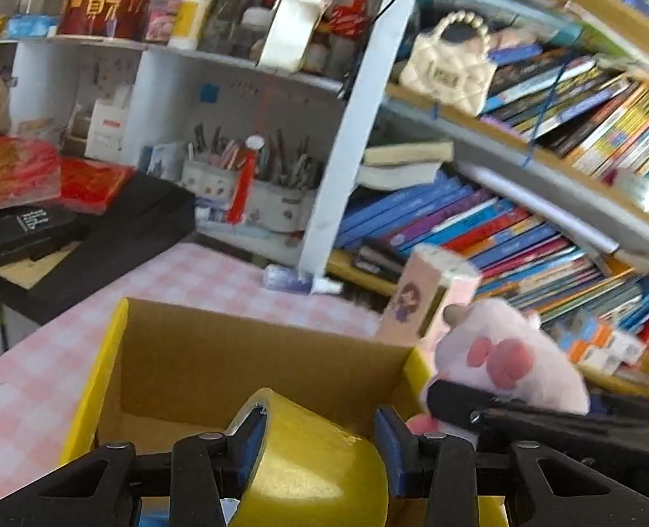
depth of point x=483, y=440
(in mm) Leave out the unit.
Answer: 130
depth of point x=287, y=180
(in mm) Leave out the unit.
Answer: 819
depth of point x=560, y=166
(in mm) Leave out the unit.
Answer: 551
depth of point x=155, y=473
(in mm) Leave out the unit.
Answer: 82
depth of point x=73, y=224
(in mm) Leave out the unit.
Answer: 498
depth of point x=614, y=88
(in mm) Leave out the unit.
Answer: 534
